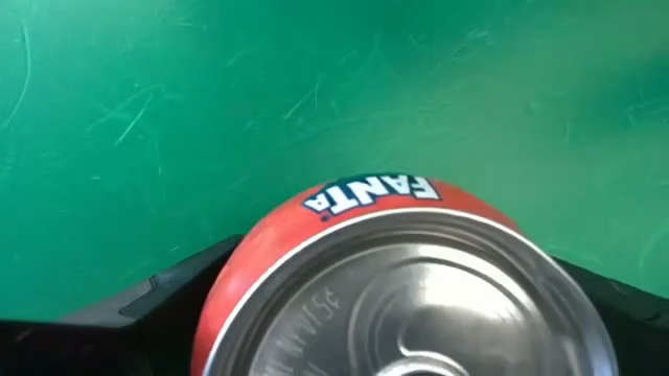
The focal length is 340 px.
Operator: how far is the spot at 364,256 from the spot at 570,250 in real life
Robot: 154 millimetres
Operator: how far is the spot at 207,240 from the spot at 624,74 in real life
Robot: 228 millimetres
Operator: how far is the spot at 606,113 from the spot at 499,316 in real life
Robot: 167 millimetres
Operator: depth check: the spot at 606,113 vs the spot at 189,316, which is farther
Robot: the spot at 606,113
Operator: Estimate depth: the spot at 499,316.
Robot: 65 millimetres
Operator: What's the camera's distance to the spot at 624,74?
Robot: 176 millimetres
